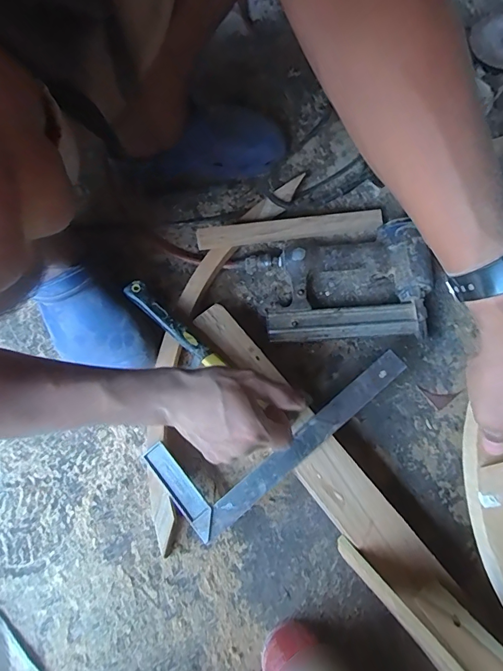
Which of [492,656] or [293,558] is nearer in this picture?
[492,656]

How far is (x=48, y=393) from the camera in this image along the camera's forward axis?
32.6 centimetres

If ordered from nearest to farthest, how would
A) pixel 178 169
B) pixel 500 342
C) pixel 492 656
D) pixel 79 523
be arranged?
pixel 500 342
pixel 492 656
pixel 79 523
pixel 178 169

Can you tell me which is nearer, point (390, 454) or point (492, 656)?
point (492, 656)

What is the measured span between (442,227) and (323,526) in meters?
0.369

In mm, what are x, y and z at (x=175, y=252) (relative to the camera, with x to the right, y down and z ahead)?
(-110, -119, 595)

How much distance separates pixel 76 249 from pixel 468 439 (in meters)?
0.527

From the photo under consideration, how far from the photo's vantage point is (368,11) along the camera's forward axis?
0.746 ft

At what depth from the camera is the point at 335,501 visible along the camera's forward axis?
45.3 cm

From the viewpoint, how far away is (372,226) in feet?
1.983

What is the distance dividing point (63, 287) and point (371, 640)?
0.515 meters

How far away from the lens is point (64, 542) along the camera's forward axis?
0.482m

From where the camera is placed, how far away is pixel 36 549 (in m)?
0.479

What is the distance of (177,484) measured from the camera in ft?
1.545

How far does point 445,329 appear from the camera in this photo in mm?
562

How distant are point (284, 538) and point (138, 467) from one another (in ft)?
0.634

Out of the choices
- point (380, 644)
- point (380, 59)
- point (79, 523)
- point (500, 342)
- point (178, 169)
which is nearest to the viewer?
point (380, 59)

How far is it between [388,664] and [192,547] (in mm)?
235

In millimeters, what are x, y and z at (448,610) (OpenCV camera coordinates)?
(193, 269, 406)

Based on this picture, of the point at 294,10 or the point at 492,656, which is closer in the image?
the point at 294,10

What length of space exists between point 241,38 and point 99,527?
809 millimetres

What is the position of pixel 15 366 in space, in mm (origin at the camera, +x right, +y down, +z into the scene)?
(-188, 25, 330)

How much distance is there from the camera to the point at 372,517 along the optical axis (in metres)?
0.450
